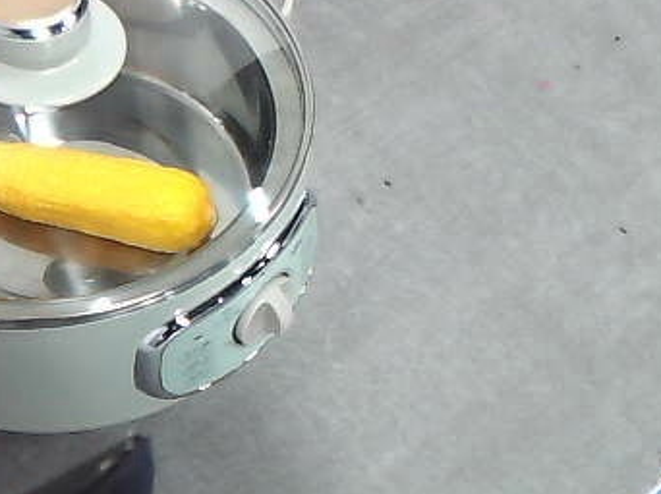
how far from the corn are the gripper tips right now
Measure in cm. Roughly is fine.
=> 34 cm, roughly.
